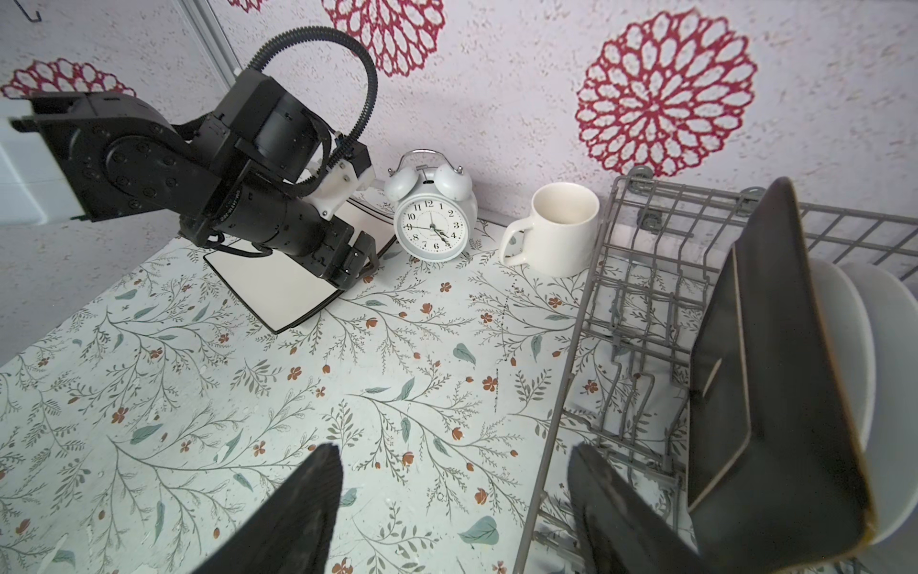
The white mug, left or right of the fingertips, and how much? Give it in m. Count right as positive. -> 0.118
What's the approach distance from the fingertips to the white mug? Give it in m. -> 0.299
